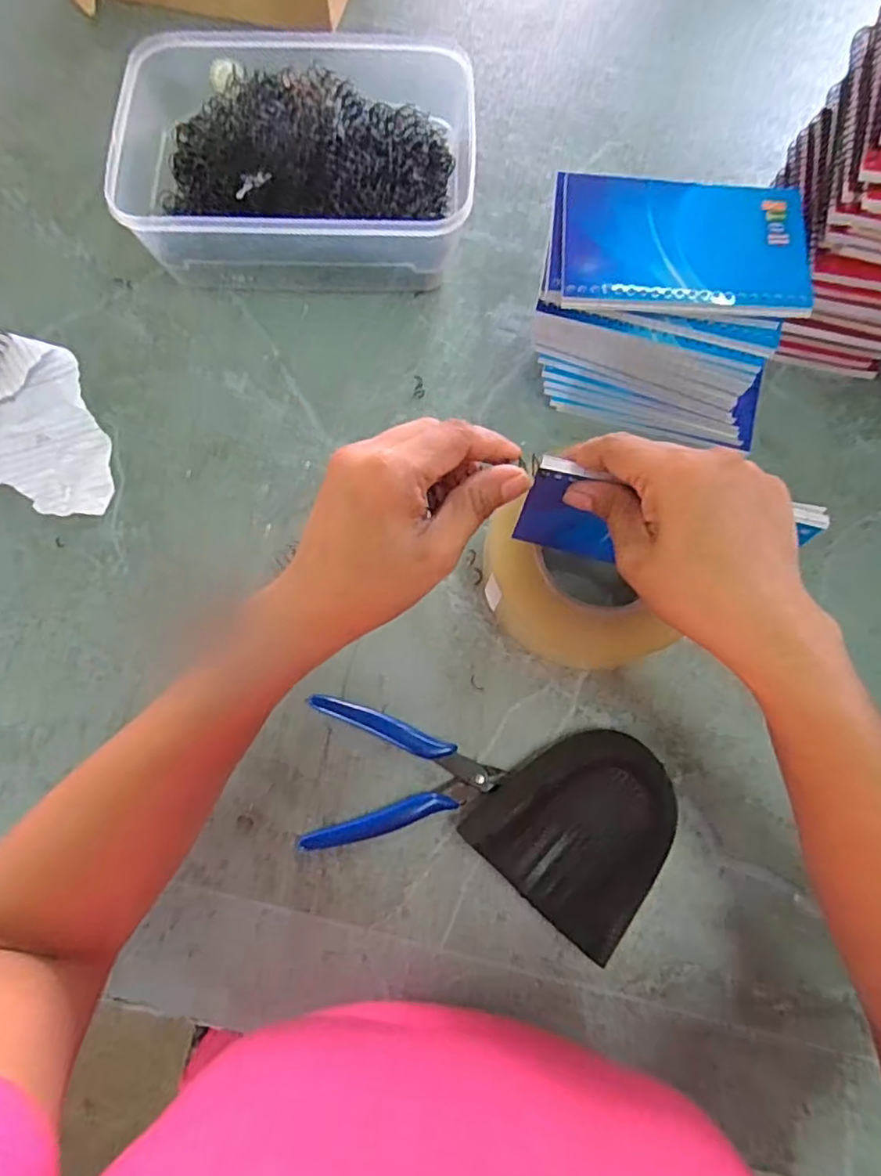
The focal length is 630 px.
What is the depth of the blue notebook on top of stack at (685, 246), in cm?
34.2
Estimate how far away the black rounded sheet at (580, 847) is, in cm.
35.4
